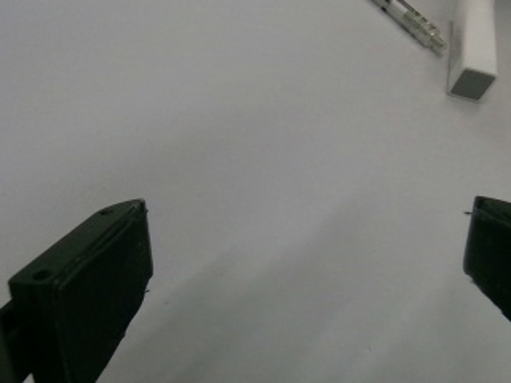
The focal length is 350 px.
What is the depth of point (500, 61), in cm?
22.6
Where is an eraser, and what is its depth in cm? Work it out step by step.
Location: (471, 72)
Edge pixels: (451, 50), (495, 50)
Span in the image = 495 - 451 = 44 px
Physical span ≈ 2.4 cm
Distance from the camera = focal length · physical span / span in the image = 350 · 2.4 / 44 = 19.1 cm
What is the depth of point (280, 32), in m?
0.221
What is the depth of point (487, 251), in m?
0.085
